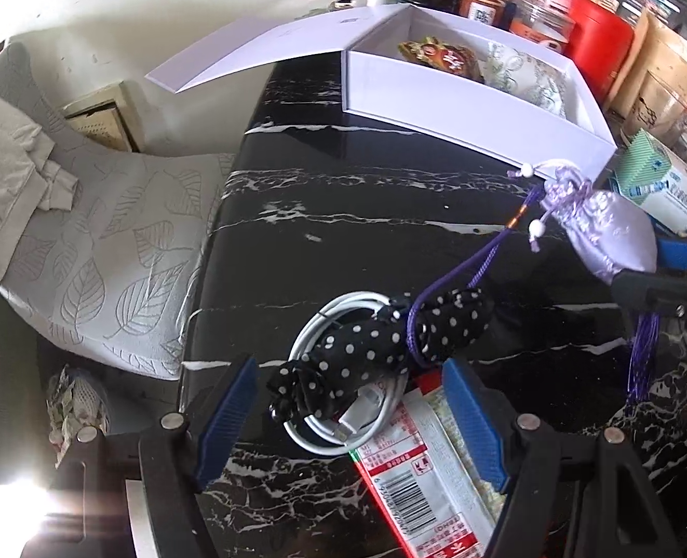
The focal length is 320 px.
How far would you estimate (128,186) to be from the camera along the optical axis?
22.88 inches

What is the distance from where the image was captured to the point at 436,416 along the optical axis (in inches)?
5.16

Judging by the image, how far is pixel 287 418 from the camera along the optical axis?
116mm

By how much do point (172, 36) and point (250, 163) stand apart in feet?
1.79

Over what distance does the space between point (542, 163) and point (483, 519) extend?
0.821 ft

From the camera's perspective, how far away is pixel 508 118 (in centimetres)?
19.3

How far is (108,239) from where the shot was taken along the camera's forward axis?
0.52 m

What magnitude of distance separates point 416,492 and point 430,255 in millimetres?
129

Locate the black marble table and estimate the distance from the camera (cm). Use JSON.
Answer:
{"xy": [356, 203], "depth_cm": 20.2}

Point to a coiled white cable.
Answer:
[334, 426]

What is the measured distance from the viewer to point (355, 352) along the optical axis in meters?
0.12

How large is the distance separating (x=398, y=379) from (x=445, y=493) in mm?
60

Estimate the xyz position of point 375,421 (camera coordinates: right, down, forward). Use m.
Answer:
(0.013, 0.061, 0.126)

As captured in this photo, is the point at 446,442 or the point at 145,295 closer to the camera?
the point at 446,442

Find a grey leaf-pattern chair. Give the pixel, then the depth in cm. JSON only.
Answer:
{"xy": [96, 225], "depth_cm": 51.9}

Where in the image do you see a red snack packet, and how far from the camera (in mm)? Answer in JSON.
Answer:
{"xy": [430, 501], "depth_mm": 113}

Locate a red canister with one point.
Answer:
(599, 47)

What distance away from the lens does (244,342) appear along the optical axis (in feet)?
0.52

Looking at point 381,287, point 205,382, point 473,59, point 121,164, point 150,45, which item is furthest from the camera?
point 121,164

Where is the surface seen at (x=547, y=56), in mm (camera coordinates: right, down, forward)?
(263, -286, 273)

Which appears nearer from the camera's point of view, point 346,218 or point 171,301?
point 346,218

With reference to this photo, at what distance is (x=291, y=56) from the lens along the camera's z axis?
0.22 meters
